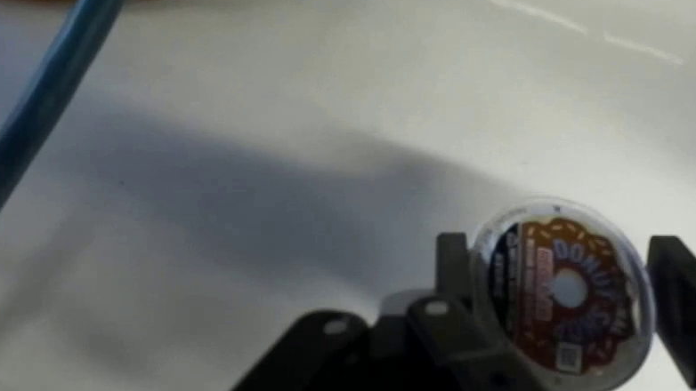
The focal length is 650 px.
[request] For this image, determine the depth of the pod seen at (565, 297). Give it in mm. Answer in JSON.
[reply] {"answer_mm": 154}
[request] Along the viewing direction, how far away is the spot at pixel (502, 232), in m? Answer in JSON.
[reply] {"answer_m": 0.163}
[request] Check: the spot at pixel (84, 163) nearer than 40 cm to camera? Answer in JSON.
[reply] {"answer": true}
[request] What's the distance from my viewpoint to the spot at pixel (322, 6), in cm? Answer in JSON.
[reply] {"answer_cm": 27.3}
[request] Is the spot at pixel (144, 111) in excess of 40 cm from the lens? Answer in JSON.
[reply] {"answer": false}
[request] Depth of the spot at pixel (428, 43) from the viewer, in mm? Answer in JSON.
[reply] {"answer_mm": 272}
